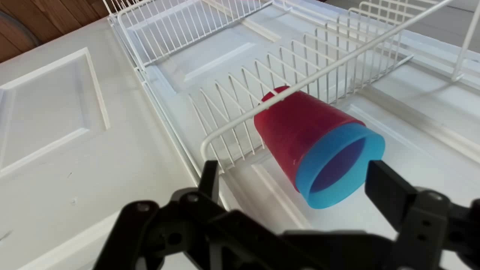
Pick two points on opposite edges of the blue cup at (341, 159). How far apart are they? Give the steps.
Real size ~ 6.8 cm
Edge pixels: (304, 197), (371, 130)
Size in the image = sqrt((371 - 304)**2 + (197 - 130)**2) = 95 px
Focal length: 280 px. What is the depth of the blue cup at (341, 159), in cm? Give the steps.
Distance from the camera = focal length * real size / size in the image = 280 * 6.8 / 95 = 20.0 cm
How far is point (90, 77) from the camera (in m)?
0.56
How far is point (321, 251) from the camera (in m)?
0.09
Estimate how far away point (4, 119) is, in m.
0.54
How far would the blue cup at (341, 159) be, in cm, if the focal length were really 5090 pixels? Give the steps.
Distance from the camera = focal length * real size / size in the image = 5090 * 6.8 / 95 = 364.3 cm
